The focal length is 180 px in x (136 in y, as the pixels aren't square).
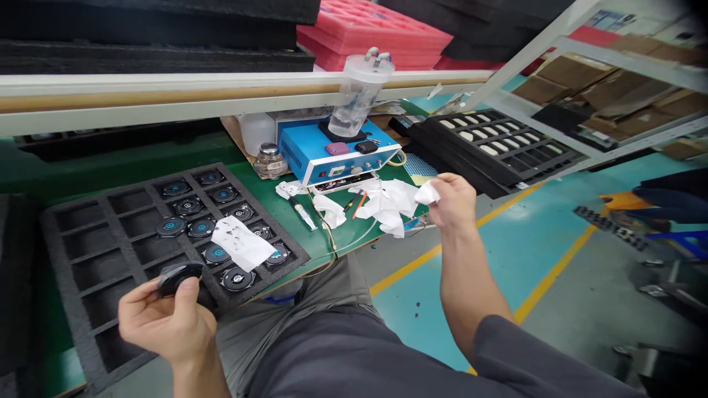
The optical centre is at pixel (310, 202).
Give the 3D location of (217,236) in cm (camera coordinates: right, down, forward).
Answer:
(-17.0, 8.3, 32.5)

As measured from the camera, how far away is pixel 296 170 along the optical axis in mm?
428

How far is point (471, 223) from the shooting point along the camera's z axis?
296 millimetres

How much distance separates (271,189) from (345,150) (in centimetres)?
21.4

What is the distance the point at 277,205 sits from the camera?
42.6 cm

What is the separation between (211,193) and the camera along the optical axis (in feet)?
1.265

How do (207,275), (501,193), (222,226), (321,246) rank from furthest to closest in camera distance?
(501,193), (321,246), (222,226), (207,275)

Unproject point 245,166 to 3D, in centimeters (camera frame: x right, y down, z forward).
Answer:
(-17.6, -12.5, 47.9)

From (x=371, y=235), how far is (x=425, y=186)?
17.6 cm

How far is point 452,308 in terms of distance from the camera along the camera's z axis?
308 mm

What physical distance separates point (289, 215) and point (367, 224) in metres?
0.195

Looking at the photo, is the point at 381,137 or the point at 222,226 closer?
the point at 222,226

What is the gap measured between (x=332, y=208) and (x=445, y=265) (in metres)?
0.256

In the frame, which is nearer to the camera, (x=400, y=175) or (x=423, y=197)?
(x=423, y=197)

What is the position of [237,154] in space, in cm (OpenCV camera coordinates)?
(-20.2, -17.5, 49.5)

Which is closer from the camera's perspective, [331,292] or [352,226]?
[352,226]

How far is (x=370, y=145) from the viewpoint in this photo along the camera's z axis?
0.384 meters

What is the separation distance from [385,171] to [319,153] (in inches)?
12.03

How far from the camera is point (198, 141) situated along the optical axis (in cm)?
52.1

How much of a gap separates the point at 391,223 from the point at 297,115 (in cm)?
43.3

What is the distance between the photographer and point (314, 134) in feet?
1.293

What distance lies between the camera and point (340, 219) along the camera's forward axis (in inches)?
16.29

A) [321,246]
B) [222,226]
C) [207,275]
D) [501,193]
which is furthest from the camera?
[501,193]
